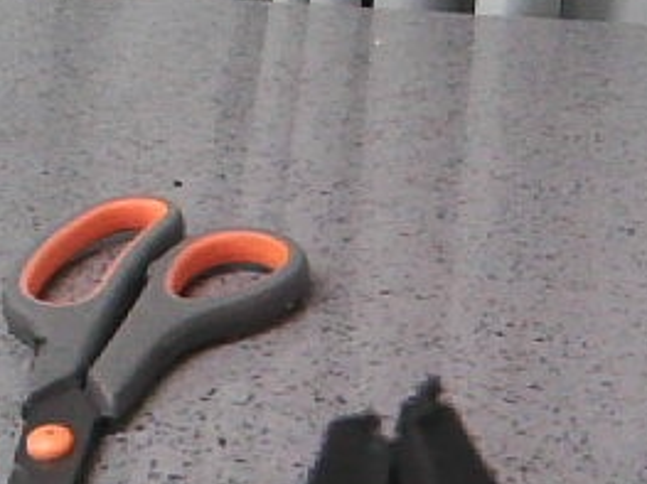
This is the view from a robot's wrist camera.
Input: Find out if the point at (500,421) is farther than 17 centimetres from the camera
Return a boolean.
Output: true
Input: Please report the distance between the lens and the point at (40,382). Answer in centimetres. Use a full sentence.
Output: Relative to the camera, the point at (40,382) sits at a depth of 29.4 centimetres.
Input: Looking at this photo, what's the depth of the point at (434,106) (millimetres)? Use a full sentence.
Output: Relative to the camera, the point at (434,106) sits at a depth of 507 millimetres.
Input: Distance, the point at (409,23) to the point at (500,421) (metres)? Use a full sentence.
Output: The distance separating the point at (409,23) and the point at (500,421) is roughly 0.361 metres.
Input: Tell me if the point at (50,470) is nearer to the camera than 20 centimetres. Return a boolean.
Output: false
